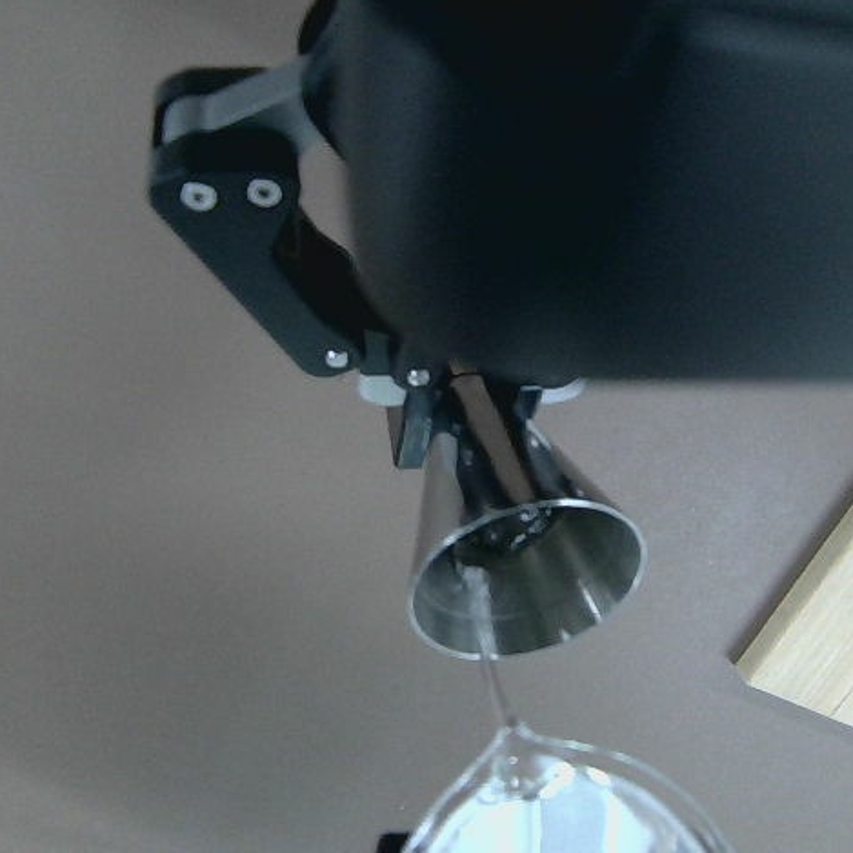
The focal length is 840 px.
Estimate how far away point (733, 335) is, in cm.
5.7
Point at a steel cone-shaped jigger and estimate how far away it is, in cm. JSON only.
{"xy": [510, 508], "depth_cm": 15.7}
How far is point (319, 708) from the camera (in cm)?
47.3
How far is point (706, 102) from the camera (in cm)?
5.3
